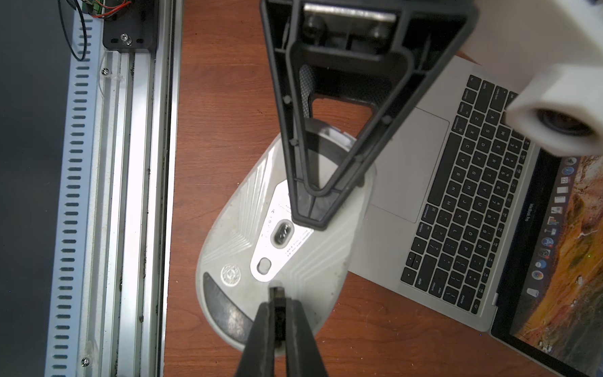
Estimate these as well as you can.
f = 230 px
Operator: Compare the spot at pixel (26, 332) with the wireless mouse receiver @ (277, 294): which one is closer to the camera?
Robot: the wireless mouse receiver @ (277, 294)
Operator: How far apart, point to point, are the spot at pixel (436, 209) and the wireless mouse receiver @ (277, 294)?
Robot: 11.1 inches
Operator: How far does the camera sit from the spot at pixel (436, 209)?
Robot: 12.2 inches
Operator: What's the length of the vector from the spot at pixel (216, 277) to the spot at pixel (26, 332)?
Robot: 14.8 inches
Operator: What's farther from the viewpoint: the spot at pixel (213, 279) or the spot at pixel (34, 305)?
Robot: the spot at pixel (34, 305)
Operator: Determine the distance from the spot at pixel (213, 279) to the spot at pixel (36, 195).
Robot: 13.9 inches
Operator: Work out how far the spot at pixel (36, 195) is from the camera's viewpoint.
Robot: 10.6 inches
Operator: How far does the spot at pixel (34, 305) sit from the spot at pixel (88, 287)?
Robot: 3.1 inches
